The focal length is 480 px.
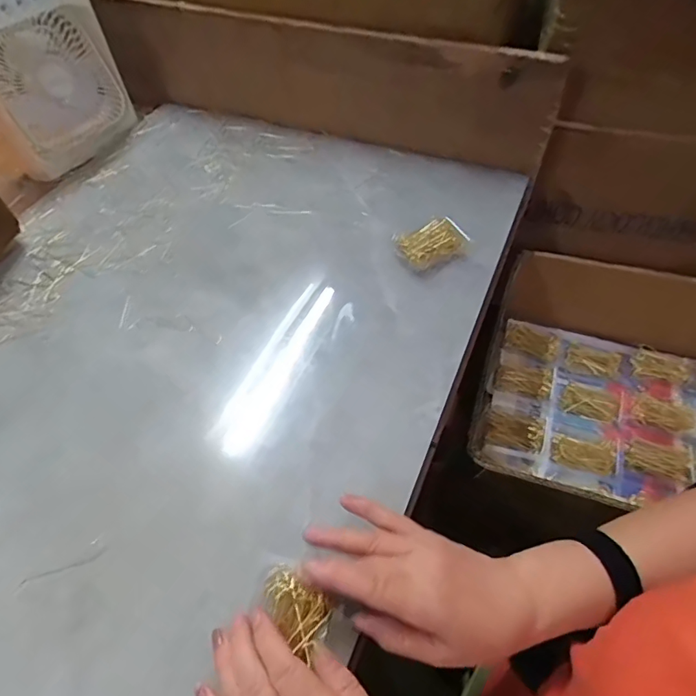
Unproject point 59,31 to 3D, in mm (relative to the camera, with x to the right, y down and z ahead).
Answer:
(-412, -451, 681)

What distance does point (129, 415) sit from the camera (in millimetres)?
446

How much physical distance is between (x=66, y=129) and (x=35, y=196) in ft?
0.454

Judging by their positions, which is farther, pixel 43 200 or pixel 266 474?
pixel 43 200

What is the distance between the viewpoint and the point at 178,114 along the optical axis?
79.6 centimetres

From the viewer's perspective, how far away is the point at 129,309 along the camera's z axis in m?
0.527

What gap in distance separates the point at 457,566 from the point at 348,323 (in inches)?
10.27

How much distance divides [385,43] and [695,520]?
0.594 meters

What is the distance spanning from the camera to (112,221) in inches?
24.89

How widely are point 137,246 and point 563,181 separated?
624 mm

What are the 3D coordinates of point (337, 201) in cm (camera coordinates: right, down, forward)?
(-1.4, -20.3, 66.1)

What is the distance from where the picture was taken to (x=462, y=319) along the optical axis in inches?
19.66

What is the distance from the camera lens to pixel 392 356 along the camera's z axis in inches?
18.86

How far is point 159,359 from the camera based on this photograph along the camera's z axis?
0.489 meters

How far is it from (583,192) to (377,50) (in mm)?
387

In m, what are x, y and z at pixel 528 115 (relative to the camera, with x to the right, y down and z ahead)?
(0.218, -0.282, 0.579)

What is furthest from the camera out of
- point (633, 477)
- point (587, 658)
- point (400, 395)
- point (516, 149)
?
point (516, 149)

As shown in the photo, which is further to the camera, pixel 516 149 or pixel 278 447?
pixel 516 149

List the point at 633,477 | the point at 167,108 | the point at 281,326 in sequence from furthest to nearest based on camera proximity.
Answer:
the point at 167,108 → the point at 633,477 → the point at 281,326

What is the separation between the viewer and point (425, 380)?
18.00 inches

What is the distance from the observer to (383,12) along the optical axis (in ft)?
2.112
